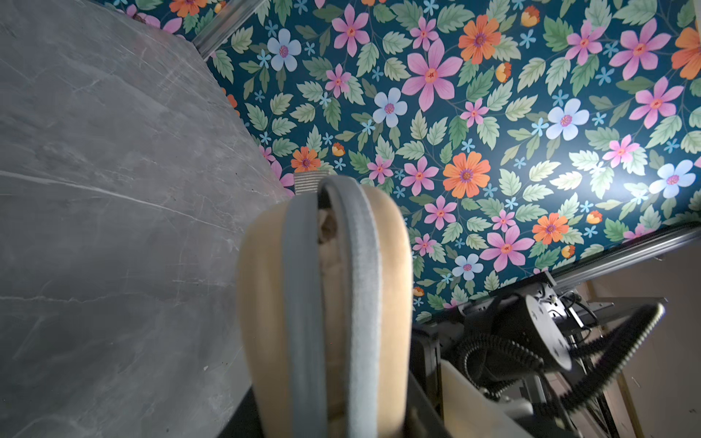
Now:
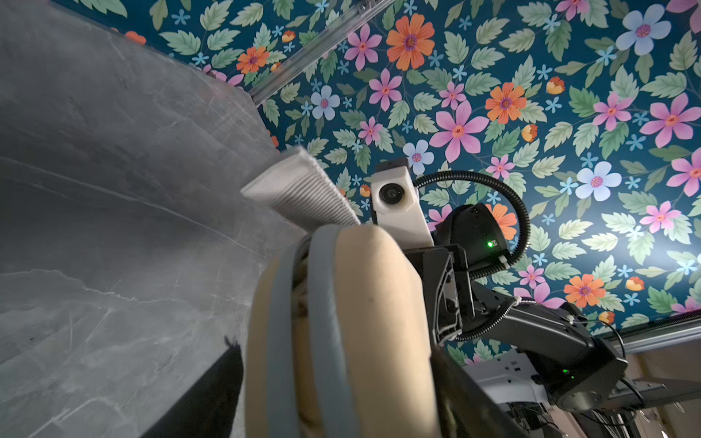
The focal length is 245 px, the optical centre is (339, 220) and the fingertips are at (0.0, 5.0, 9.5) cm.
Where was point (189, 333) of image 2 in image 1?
[153, 326]
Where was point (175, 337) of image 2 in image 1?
[135, 333]
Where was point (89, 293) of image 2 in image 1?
[8, 302]
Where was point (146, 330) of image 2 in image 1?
[96, 332]
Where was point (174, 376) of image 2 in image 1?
[141, 373]
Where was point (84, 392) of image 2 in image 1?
[23, 414]
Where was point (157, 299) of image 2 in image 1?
[104, 295]
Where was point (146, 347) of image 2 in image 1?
[100, 350]
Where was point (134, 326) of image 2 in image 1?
[78, 330]
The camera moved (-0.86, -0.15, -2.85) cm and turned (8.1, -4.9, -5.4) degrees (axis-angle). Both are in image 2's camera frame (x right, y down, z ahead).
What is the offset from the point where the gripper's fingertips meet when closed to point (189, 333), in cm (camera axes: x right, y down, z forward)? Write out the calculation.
Same point in image 1: (153, 326)
Lens distortion: small
With the camera's turn undone = (153, 326) rotated by (-8.1, 4.9, 5.4) degrees = (163, 344)
Shift in x = 163 - 189 = -26 px
Pixels from centre = 163 - 339 = -176 px
Depth = (focal length * move right - pixels from centre * move ahead) / shift = (245 * (-0.86) - (-176) * (-2.85)) / (-26) = (-210.7 - 501.6) / (-26) = -712.3 / (-26) = 27.4 cm
Right of the camera: about -16.7 cm
Down from the camera: about 11.8 cm
From the fingertips = (right, down, depth) - fingertips = (-16.7, 11.8, 27.4) - (0.0, 5.0, 9.5) = (-16.7, 6.8, 17.9) cm
If I closed now, would that point be between the fingertips? no
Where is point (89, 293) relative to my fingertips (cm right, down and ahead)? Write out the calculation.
Same point in image 1: (8, 302)
Lens distortion: small
With the camera's turn undone = (8, 302) rotated by (-8.1, 4.9, 5.4) degrees = (41, 302)
Shift in x = 41 - 89 = -48 px
Pixels from centre = 41 - 339 = -298 px
Depth = (focal length * move right - pixels from centre * move ahead) / shift = (245 * (-0.86) - (-298) * (-2.85)) / (-48) = (-210.7 - 849.3) / (-48) = -1060 / (-48) = 22.1 cm
Right of the camera: about -22.5 cm
Down from the camera: about 6.1 cm
From the fingertips = (right, down, depth) - fingertips = (-22.5, 6.1, 22.1) - (0.0, 5.0, 9.5) = (-22.5, 1.1, 12.6) cm
If I closed now, would that point be between the fingertips? no
